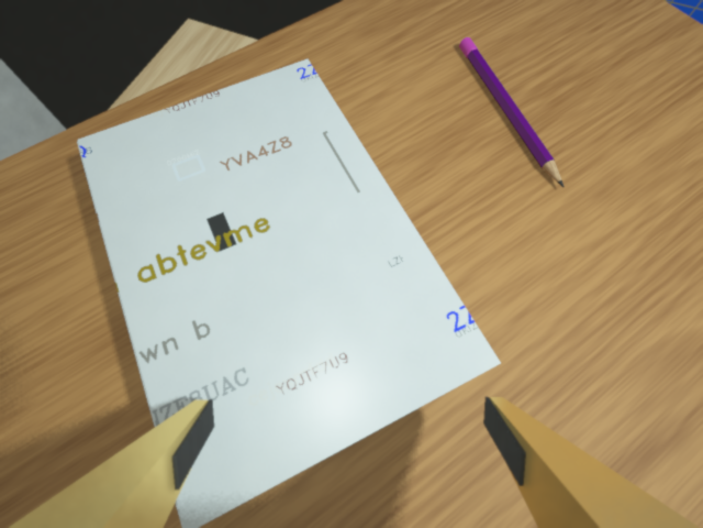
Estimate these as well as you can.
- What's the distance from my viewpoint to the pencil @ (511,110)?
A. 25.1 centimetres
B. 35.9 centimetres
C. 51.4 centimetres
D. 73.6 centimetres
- A
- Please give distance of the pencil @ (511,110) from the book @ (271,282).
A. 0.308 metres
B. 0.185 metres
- B
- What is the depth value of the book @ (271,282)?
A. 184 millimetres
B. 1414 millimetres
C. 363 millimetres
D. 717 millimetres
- A
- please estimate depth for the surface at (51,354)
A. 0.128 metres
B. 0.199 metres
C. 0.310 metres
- B
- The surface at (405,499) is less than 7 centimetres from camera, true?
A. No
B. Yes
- A
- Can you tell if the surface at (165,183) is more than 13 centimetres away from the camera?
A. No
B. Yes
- B
